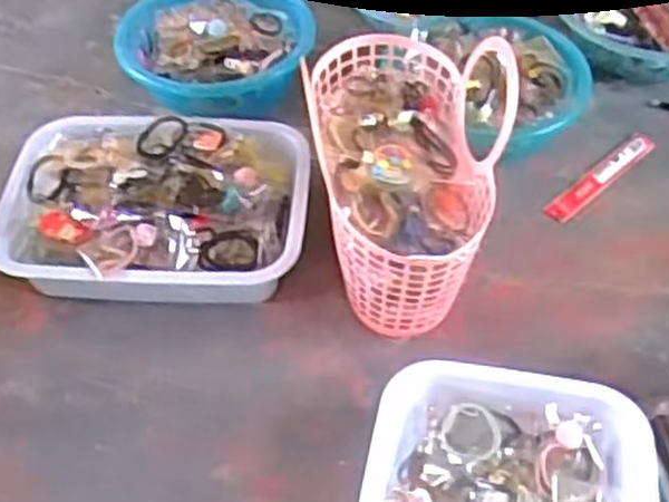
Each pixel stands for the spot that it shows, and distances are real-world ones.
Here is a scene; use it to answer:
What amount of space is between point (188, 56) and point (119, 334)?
1.076 feet

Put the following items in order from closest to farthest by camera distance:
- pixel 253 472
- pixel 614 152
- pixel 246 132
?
1. pixel 253 472
2. pixel 246 132
3. pixel 614 152

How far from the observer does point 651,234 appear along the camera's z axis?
2.895 ft

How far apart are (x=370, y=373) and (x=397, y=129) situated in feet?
0.73

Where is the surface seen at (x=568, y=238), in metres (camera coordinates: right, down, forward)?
(0.244, -0.013, 0.887)

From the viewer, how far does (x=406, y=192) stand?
724 mm

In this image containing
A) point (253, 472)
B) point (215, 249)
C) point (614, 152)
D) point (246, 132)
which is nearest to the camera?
point (253, 472)

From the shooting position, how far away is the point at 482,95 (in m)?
0.89

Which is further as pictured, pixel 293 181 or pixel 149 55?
pixel 149 55

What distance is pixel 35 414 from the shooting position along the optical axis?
0.77 m

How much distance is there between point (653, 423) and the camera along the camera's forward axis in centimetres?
69.4

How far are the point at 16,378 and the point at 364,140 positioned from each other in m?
0.38

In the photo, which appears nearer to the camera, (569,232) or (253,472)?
(253,472)

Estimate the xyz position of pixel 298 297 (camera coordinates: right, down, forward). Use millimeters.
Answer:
(-35, 45, 838)

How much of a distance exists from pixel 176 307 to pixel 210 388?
10.4cm

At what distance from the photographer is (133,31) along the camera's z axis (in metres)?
0.99

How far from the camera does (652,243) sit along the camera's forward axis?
87.6 centimetres

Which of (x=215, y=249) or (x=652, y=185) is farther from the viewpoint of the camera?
(x=652, y=185)

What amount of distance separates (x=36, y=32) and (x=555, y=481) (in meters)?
0.86

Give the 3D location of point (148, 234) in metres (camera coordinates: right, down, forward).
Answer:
(-0.169, -0.015, 0.781)

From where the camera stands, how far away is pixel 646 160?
3.157 ft

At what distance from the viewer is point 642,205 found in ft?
2.97

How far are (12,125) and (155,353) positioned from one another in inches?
14.44
